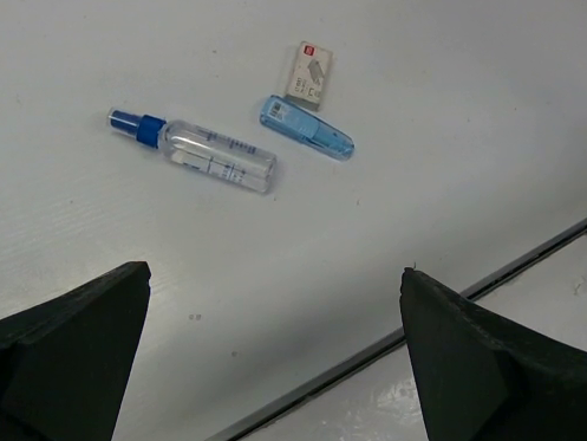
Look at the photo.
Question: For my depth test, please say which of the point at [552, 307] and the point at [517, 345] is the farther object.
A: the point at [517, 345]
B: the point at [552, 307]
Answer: B

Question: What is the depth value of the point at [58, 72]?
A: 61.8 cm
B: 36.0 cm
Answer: B

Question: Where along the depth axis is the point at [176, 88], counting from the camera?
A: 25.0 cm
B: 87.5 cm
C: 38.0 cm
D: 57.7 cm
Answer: C

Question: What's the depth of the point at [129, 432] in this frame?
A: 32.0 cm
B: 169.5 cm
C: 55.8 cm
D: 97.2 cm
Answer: A

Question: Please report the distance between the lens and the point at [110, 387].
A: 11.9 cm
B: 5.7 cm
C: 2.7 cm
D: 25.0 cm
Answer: A

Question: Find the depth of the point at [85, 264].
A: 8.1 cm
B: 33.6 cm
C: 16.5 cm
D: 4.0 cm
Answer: B

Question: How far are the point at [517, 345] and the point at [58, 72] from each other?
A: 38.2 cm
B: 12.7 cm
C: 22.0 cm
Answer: A

